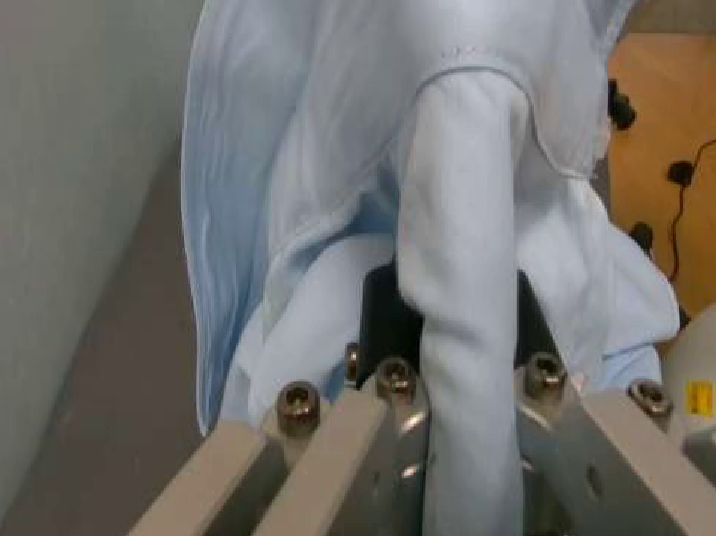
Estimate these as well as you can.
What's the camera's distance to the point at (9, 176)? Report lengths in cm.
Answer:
Approximately 49.1 centimetres.
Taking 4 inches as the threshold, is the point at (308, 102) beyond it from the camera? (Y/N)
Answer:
Y.
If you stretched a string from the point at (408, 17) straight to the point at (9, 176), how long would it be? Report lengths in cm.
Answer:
Looks like 52.2 centimetres.
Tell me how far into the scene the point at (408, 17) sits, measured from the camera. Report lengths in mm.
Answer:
The depth is 104 millimetres.
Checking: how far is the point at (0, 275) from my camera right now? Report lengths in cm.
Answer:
About 48.2 centimetres from the camera.
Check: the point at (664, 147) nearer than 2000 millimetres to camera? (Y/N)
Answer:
Y.
